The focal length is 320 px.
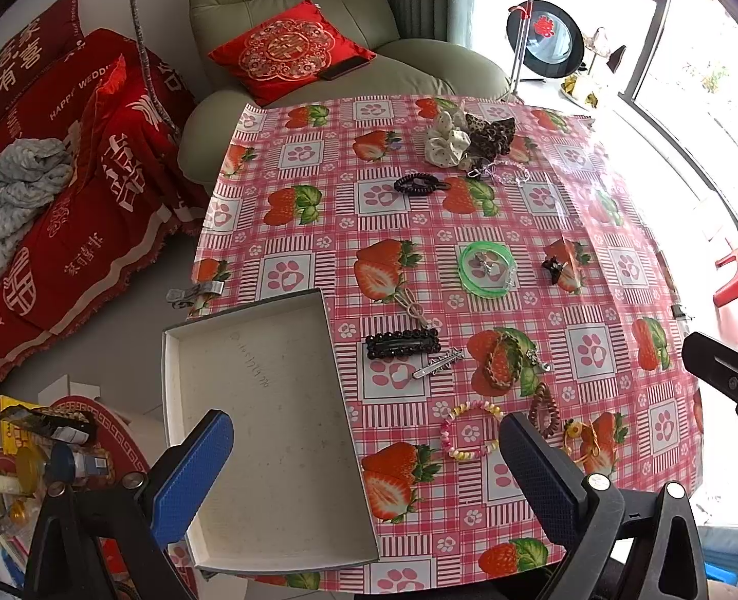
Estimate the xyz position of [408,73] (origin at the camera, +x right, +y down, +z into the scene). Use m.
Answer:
(0.119, -0.674, 0.760)

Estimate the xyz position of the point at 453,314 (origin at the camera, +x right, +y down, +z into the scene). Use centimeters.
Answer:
(9.7, 1.6, 35.8)

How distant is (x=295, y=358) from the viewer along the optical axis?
341 mm

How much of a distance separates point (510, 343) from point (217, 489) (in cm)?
37.6

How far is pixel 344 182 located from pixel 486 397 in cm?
35.6

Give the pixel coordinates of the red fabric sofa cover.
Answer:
[68, 217]

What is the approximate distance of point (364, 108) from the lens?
54.7 centimetres

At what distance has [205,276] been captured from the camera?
15.99 inches

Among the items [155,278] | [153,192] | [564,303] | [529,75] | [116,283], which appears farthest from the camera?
[529,75]

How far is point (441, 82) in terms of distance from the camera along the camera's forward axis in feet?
2.384

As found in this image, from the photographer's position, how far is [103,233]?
76.6 centimetres

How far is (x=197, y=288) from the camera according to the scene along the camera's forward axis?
1.301ft

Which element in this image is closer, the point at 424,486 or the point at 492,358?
the point at 424,486

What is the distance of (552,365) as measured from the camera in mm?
323

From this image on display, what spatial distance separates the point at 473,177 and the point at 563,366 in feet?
0.997

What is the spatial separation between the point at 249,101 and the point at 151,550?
104.3 centimetres

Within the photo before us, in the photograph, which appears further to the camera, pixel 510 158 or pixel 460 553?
pixel 510 158

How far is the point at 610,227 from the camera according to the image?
40.1cm
